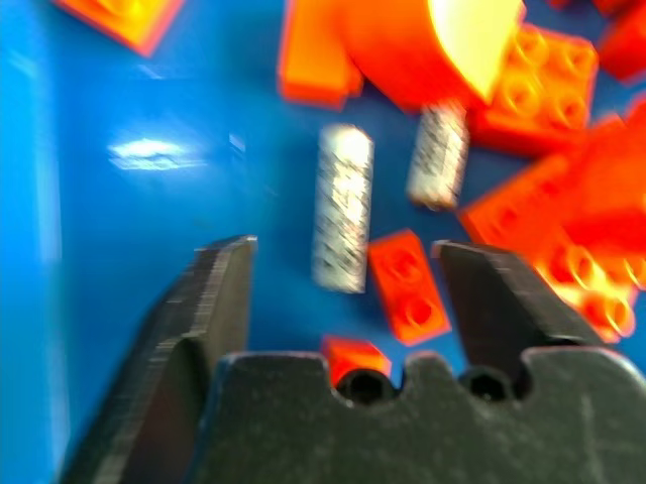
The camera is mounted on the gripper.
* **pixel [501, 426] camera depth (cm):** 4.8
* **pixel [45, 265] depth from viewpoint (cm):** 11.7
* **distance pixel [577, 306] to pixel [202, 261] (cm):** 10.1
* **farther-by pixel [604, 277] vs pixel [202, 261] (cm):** 2.4
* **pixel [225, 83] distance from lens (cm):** 12.9
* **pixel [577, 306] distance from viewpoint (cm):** 11.0
